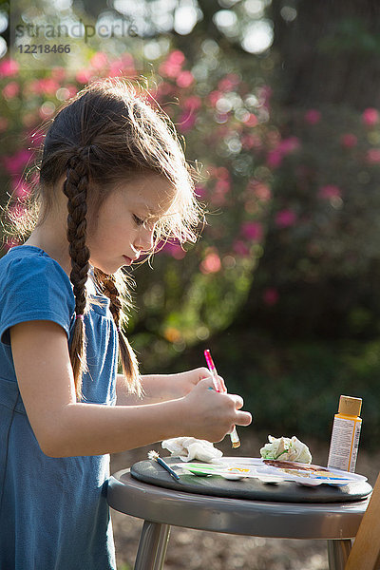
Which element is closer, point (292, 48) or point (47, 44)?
point (47, 44)

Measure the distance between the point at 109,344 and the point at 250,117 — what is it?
3.82 m

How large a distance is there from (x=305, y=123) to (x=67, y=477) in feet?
14.8

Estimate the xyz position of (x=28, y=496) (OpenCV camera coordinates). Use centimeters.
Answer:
(-28, 36, 124)

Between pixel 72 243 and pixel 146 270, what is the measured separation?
3.37 metres

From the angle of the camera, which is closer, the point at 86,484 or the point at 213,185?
the point at 86,484

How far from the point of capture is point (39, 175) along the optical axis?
1359 millimetres

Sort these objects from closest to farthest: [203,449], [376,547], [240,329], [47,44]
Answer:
[376,547] → [203,449] → [47,44] → [240,329]

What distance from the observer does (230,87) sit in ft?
16.0

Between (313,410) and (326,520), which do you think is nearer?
(326,520)

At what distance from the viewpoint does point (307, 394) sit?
192 inches

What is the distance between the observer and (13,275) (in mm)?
1171

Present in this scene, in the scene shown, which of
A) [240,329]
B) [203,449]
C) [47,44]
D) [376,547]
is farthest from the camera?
[240,329]

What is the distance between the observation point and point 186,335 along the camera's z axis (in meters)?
5.70

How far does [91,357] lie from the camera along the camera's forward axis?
4.35 feet

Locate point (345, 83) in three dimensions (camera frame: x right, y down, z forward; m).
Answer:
(1.24, -1.61, 5.79)

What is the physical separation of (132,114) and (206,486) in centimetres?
68

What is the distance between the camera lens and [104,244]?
1.29 m

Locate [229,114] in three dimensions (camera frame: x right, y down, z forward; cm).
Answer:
(26, -113, 481)

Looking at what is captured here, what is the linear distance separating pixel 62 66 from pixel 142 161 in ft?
10.9

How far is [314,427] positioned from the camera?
4.77 m

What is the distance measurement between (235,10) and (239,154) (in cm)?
205

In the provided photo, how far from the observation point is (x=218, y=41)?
19.6ft
